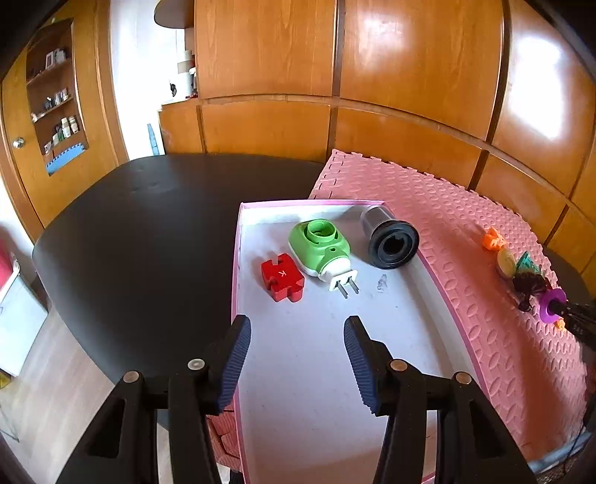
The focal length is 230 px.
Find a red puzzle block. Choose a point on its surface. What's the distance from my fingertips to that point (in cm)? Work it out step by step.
Where the fingertips would meet: at (296, 319), depth ≈ 13.1 cm
Red puzzle block: at (282, 277), depth ≈ 20.6 cm
Ahead = object depth - fingertip depth = 20.6 - 13.1 = 7.5 cm
Right of the fingertips ≈ -1.3 cm
Down from the fingertips ≈ -1.9 cm
Straight-line distance = sqrt(ahead^2 + right^2 + down^2) = sqrt(7.5^2 + (-1.3)^2 + (-1.9)^2) = 7.8 cm
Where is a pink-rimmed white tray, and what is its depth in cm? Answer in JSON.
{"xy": [402, 335], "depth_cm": 18.7}
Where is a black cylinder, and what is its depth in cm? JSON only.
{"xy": [391, 242], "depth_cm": 22.5}
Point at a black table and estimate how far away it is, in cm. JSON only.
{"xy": [148, 231], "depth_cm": 33.3}
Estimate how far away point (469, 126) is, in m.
0.343
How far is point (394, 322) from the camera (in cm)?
19.7
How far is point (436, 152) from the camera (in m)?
0.426
